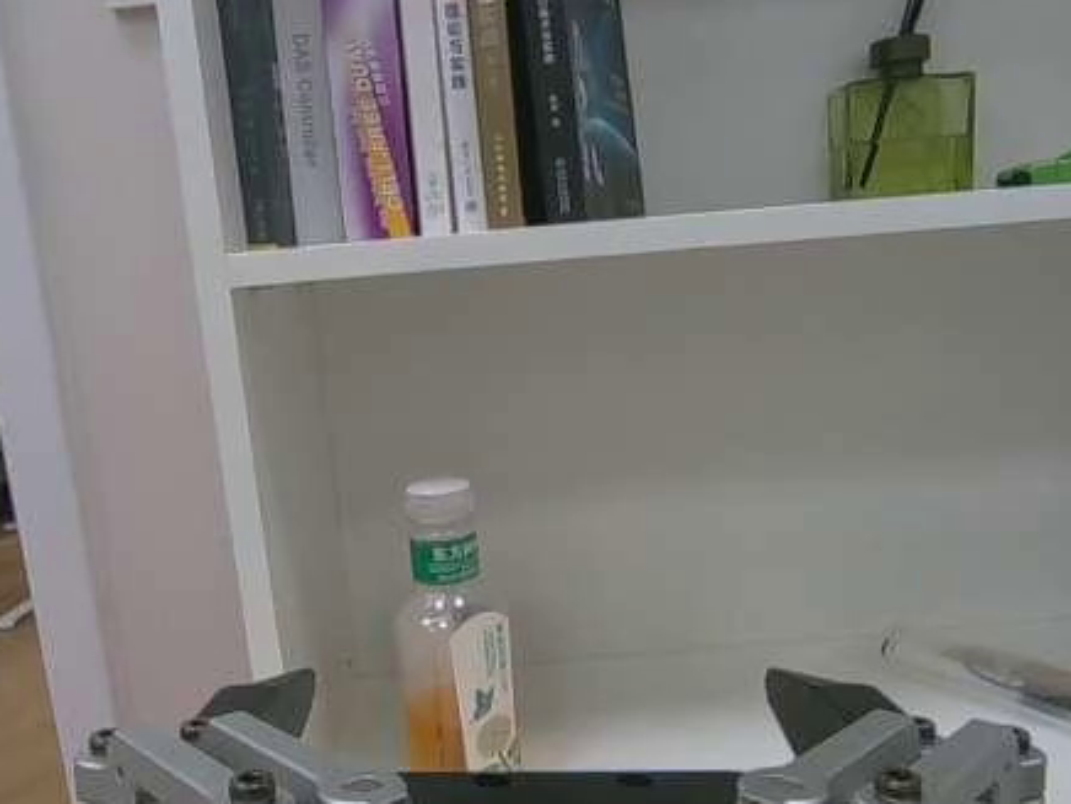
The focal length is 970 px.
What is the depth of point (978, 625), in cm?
79.9
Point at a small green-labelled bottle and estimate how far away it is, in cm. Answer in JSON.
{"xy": [900, 126], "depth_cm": 68.6}
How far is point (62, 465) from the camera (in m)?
0.775
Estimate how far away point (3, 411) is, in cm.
68.1
